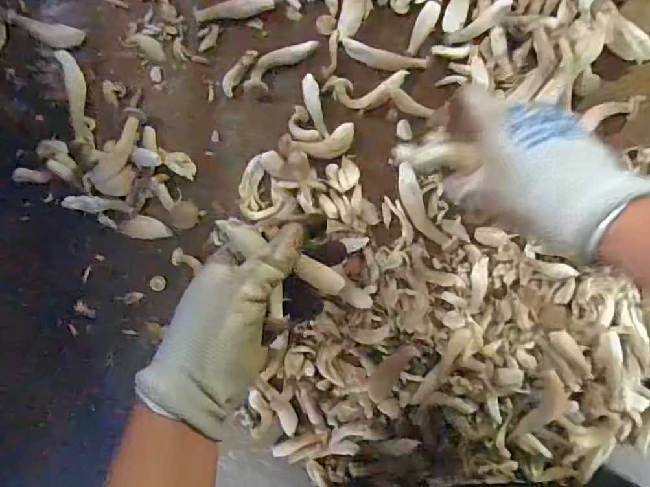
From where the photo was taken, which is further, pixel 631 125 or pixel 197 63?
pixel 197 63

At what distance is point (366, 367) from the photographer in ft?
1.377

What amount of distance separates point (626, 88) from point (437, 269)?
0.693 ft

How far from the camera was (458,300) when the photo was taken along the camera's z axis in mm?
422

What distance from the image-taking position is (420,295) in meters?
0.419

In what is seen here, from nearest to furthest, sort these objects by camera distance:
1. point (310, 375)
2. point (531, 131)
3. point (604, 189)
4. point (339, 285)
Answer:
point (604, 189) → point (531, 131) → point (339, 285) → point (310, 375)

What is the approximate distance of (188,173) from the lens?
455mm

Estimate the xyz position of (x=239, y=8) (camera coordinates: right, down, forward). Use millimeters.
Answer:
(-75, -206, 444)

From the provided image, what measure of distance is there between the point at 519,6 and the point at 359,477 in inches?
16.04

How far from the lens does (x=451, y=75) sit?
16.83 inches

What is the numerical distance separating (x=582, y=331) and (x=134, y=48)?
1.487 ft

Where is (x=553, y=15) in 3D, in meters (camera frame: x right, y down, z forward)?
(0.186, -0.187, 0.414)

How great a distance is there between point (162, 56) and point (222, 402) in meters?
0.315

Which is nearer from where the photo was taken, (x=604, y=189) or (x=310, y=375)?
(x=604, y=189)

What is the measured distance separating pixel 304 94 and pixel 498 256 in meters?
0.213

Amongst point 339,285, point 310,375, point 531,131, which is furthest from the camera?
point 310,375

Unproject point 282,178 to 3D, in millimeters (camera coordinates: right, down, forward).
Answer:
(-37, -57, 441)

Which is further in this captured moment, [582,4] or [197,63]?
[197,63]

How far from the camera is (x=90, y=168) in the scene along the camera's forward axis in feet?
1.456

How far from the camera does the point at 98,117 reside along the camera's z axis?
46.6 centimetres

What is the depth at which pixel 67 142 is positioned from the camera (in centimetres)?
47.1

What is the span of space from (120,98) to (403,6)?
266 mm

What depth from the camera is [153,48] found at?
1.512 ft
